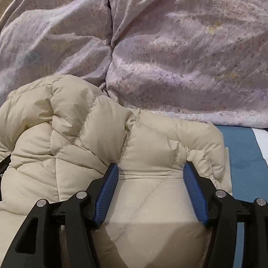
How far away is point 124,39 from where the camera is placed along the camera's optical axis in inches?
7.36

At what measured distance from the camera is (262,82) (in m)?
0.13

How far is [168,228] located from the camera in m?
0.07

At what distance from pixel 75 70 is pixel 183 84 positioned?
172 mm

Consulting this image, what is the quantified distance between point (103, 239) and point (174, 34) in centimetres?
20.7

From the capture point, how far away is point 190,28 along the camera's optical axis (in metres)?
0.13

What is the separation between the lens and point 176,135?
0.400 ft

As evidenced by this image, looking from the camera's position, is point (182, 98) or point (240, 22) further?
point (182, 98)

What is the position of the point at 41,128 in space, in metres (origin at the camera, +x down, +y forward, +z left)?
(-0.004, 0.108, 0.082)

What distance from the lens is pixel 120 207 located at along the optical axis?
8.9 cm

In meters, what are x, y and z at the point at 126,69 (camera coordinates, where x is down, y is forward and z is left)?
(-0.093, 0.195, 0.014)

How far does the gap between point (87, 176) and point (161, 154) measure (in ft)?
0.20

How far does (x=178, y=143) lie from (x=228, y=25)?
5.92 inches

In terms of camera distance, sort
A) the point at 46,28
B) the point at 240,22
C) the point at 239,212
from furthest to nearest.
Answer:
1. the point at 46,28
2. the point at 240,22
3. the point at 239,212

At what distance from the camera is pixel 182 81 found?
0.554ft

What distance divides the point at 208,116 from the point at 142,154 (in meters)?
0.13

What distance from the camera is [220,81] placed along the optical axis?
0.15 m

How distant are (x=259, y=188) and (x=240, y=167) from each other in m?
0.04

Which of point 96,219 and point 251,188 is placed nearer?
point 96,219

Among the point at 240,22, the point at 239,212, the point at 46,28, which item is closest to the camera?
the point at 239,212

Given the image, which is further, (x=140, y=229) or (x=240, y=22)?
(x=240, y=22)

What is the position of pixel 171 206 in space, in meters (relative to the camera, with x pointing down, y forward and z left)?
(0.048, 0.085, -0.024)

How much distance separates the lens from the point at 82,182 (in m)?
0.10
